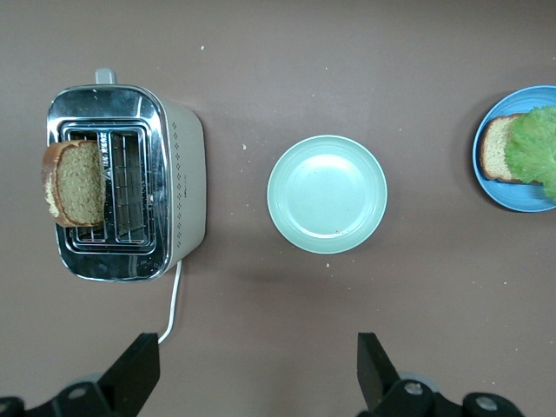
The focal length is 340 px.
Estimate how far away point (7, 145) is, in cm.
60.2
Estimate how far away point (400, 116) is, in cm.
56.1
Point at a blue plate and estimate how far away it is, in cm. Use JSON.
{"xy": [519, 197], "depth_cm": 55.9}
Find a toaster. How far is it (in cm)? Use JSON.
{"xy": [148, 136], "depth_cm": 40.5}
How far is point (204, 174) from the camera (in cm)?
56.9
